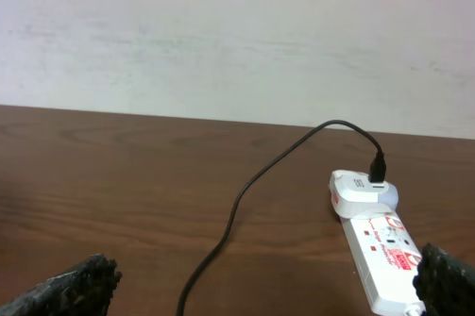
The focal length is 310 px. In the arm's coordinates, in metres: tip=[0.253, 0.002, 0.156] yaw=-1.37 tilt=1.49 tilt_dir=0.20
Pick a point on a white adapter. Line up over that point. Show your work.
White adapter: at (386, 255)
Going straight down, the gripper lands: below the image
Offset right in the image ≈ 0.129 m
Offset up in the image ≈ 0.147 m
Image right, in the arm's axes = (cos(yaw), sin(yaw)) = (cos(-1.37), sin(-1.37)) = (0.199, -0.980)
Image up, in the arm's axes = (-sin(yaw), cos(yaw)) = (0.980, 0.199)
Move = offset right × image right + offset up × image up = 0.129 × (0.199, -0.980) + 0.147 × (0.980, 0.199) = (0.170, -0.097) m
Target = tip + move = (0.253, 0.002) + (0.170, -0.097) = (0.423, -0.095) m
Distance to move = √(0.170² + (-0.097)²) = 0.196 m
Lined up before moving (within 0.02 m)? 0.196 ≥ 0.02, so no
